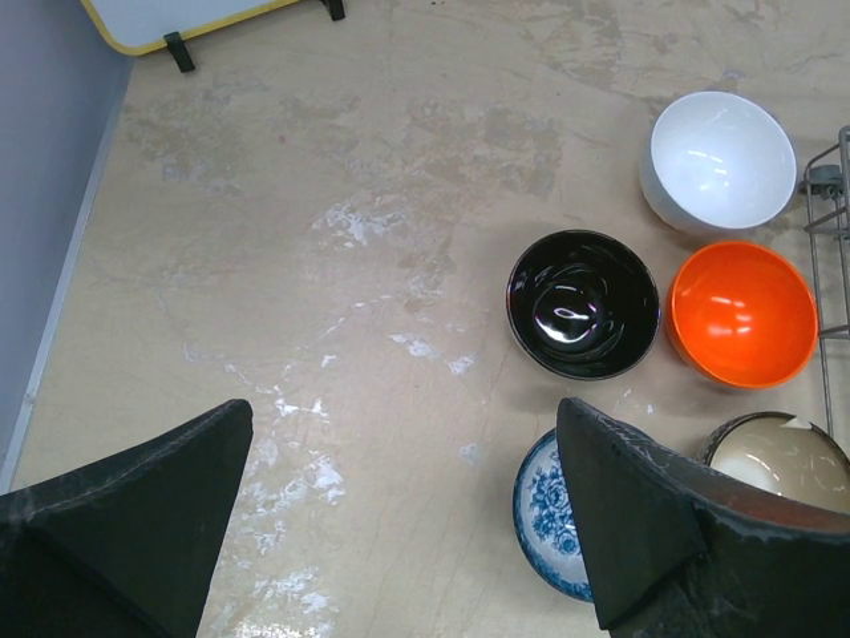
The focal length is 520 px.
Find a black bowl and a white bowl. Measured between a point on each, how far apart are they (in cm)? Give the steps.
Black bowl: at (582, 295), depth ≈ 40.8 cm
White bowl: at (719, 165), depth ≈ 43.4 cm
Offset in the image plane ≈ 16.7 cm
Depth offset = 43.4 − 40.8 = 2.6 cm
Total distance = √(offset in the image plane² + depth offset²) = √(16.7² + 2.6²) = 16.9 cm
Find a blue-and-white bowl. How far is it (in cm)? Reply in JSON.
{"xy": [545, 524], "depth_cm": 37.5}
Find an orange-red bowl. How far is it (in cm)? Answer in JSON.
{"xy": [741, 311], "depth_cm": 40.9}
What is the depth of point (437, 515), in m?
0.387
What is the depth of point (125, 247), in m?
0.422
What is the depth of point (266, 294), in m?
0.419
